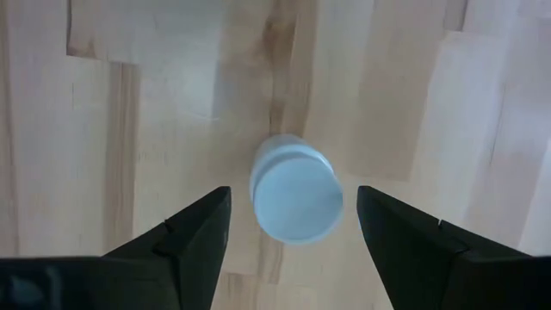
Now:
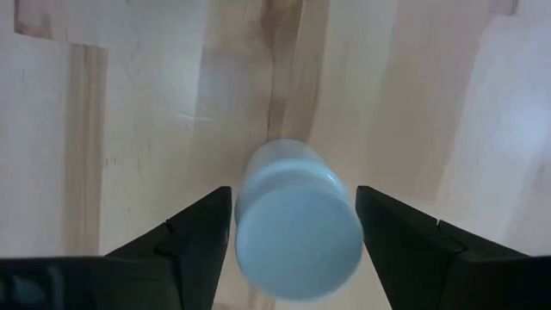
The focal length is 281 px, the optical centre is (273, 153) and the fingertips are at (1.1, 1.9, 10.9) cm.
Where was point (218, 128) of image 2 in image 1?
[229, 127]
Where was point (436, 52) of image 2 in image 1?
[402, 61]
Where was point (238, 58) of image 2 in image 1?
[244, 69]
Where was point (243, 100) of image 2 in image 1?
[249, 103]
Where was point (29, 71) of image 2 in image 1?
[77, 84]
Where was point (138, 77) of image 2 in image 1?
[164, 87]
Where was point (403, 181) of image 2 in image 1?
[381, 166]
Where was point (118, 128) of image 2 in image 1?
[148, 129]
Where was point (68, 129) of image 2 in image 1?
[108, 131]
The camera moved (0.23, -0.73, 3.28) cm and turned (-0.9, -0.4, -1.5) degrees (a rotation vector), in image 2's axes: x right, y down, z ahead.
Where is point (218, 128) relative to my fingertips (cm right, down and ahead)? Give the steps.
In image 1: (229, 127)
Lens distortion: small
With the camera's turn undone = (229, 127) rotated by (0.9, 0.4, 1.5) degrees = (232, 121)
Shift in x = 232 - 218 = 14 px
Pixels from centre = 232 - 273 = -41 px
Depth = (focal length × move right - pixels from centre × move ahead) / shift = (281 × 0.23 - (-41) × 3.28) / 14 = (64.63 - (-134.48)) / 14 = 199.11 / 14 = 14.2 cm
Right of the camera = (x - centre x) × depth / focal length = (218 - 273) × 14.2 / 281 = -2.8 cm
Down from the camera = (y - centre y) × depth / focal length = (128 - 153) × 14.2 / 281 = -1.3 cm
Offset = (right, down, depth) - fingertips = (-2.8, -1.3, 14.2) - (1.1, 1.9, 10.9) = (-3.9, -3.2, 3.3) cm
Would the fingertips close on that exact spot? no
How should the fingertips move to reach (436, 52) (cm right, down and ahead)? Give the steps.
In image 1: (402, 61)
Lens distortion: small
With the camera's turn undone = (402, 61) rotated by (0.9, 0.4, 1.5) degrees = (408, 59)
Shift in x = 408 - 436 = -28 px
Pixels from centre = 408 - 273 = 135 px
Depth = (focal length × move right - pixels from centre × move ahead) / shift = (281 × 0.23 - 135 × 3.28) / (-28) = (64.63 - 442.8) / (-28) = -378.17 / (-28) = 13.5 cm
Right of the camera = (x - centre x) × depth / focal length = (436 - 273) × 13.5 / 281 = 7.8 cm
Down from the camera = (y - centre y) × depth / focal length = (52 - 153) × 13.5 / 281 = -4.9 cm
Offset = (right, down, depth) - fingertips = (7.8, -4.9, 13.5) - (1.1, 1.9, 10.9) = (6.7, -6.8, 2.6) cm
Would the fingertips close on that exact spot? no
